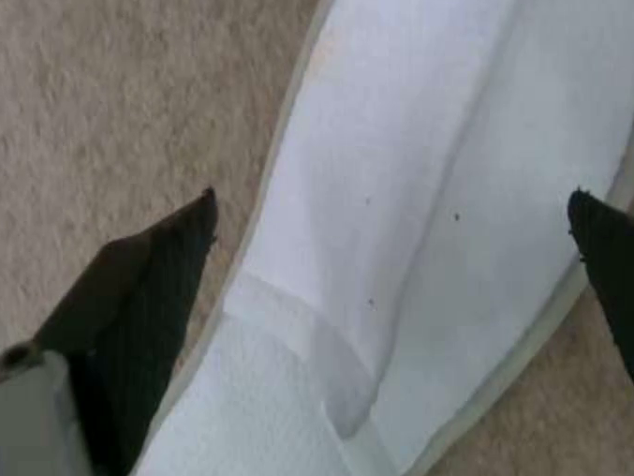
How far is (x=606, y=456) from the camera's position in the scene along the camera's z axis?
0.122 meters

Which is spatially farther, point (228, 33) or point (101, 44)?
point (101, 44)

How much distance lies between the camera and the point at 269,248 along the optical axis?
6.29 inches

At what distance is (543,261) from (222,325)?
112 mm

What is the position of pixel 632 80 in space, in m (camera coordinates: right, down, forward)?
(0.085, -0.032, 0.112)

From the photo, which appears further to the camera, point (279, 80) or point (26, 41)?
point (26, 41)

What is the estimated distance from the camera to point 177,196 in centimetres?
18.4

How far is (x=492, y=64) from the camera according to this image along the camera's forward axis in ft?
0.393

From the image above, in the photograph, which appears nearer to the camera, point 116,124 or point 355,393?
point 355,393

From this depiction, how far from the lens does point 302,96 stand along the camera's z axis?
0.148 meters

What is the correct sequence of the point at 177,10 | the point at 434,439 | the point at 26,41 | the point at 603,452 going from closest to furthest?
the point at 603,452 < the point at 434,439 < the point at 177,10 < the point at 26,41

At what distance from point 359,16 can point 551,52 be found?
56 mm

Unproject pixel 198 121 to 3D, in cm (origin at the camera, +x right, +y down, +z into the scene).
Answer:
(-4.6, -3.4, 17.7)

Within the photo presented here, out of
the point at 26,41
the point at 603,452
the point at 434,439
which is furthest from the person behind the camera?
the point at 26,41

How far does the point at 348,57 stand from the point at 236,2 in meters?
0.053

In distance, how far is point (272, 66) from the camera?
0.160 meters

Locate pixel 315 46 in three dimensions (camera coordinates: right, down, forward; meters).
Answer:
(0.000, -0.048, 0.147)

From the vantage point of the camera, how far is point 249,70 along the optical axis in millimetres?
164

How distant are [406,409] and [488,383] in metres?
0.027

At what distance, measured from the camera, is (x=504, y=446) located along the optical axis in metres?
0.135

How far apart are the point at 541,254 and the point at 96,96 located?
0.183 metres

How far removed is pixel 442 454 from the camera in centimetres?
14.4
